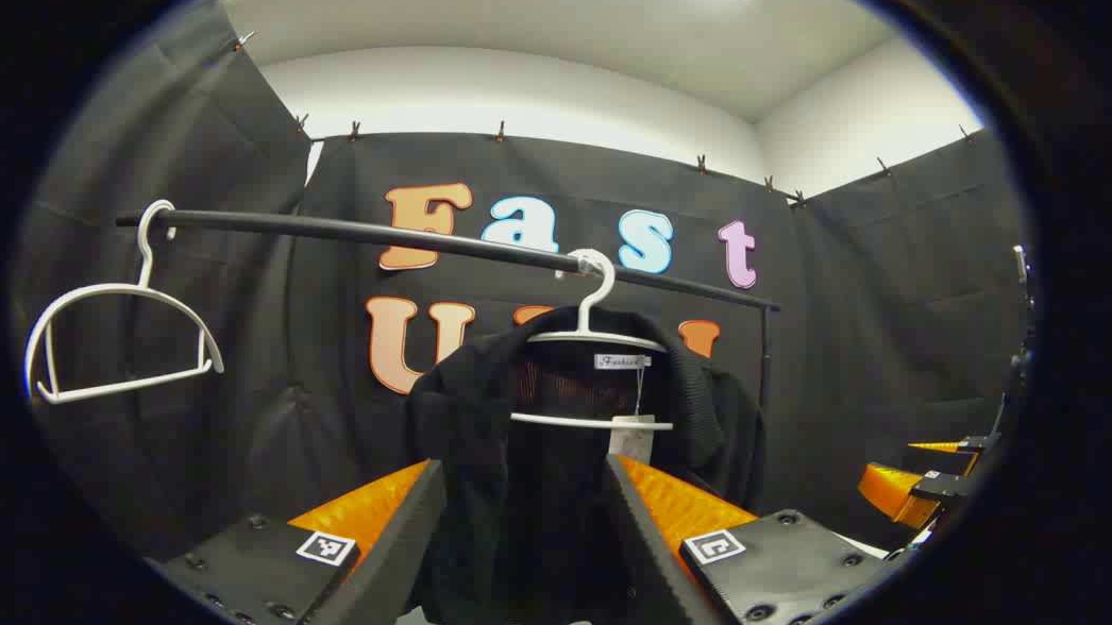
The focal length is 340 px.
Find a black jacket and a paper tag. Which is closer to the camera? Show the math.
Black jacket: pixel (485, 561), depth ≈ 27.5 cm
Paper tag: pixel (607, 359), depth ≈ 31.5 cm
Comparison: 27.5 < 31.5
Closer to the camera: black jacket
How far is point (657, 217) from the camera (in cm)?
98.5
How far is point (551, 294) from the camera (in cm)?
95.1
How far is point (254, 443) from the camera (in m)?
0.63
